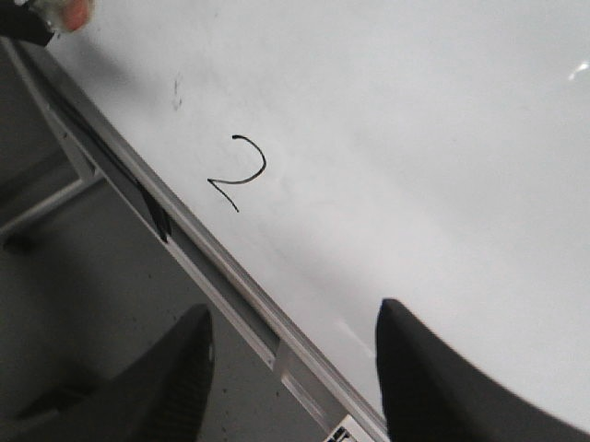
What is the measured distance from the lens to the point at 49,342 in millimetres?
1155

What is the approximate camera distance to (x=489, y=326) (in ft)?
0.904

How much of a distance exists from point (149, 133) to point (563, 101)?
12.86 inches

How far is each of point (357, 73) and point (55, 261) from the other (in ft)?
3.957

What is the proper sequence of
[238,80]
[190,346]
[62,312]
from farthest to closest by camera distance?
[62,312] → [238,80] → [190,346]

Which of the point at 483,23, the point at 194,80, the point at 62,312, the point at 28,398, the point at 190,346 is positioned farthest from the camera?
the point at 62,312

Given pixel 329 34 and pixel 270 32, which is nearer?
pixel 329 34

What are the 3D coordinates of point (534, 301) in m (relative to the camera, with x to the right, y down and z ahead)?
(0.133, 0.051, 0.257)

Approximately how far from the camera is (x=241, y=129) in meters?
0.350

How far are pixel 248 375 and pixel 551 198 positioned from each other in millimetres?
1038

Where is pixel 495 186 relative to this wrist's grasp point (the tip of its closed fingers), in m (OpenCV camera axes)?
(0.109, -0.046, 0.136)

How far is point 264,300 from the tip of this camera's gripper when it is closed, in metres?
0.268

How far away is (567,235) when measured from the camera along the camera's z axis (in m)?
0.239

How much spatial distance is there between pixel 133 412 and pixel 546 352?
259 mm

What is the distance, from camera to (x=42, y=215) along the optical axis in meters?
1.285

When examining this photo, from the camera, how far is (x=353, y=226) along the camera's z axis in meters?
0.313

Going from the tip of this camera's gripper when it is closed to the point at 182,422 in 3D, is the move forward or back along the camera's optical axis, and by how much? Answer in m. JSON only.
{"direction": "back", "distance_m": 0.031}

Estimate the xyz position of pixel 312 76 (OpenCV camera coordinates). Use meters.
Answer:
(0.010, -0.090, 0.304)

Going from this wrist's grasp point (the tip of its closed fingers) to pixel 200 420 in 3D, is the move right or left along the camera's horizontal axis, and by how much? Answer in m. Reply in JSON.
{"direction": "left", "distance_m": 0.022}

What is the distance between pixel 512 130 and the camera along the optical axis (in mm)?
242

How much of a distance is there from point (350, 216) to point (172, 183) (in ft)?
0.599

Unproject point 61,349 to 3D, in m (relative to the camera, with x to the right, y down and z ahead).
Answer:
(-0.598, 0.348, 1.149)

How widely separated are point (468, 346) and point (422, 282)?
0.048 metres

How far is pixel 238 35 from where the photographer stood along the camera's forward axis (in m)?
0.330

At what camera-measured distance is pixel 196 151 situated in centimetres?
38.4

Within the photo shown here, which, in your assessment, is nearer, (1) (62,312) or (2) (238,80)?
(2) (238,80)

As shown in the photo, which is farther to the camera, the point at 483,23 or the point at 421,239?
the point at 421,239
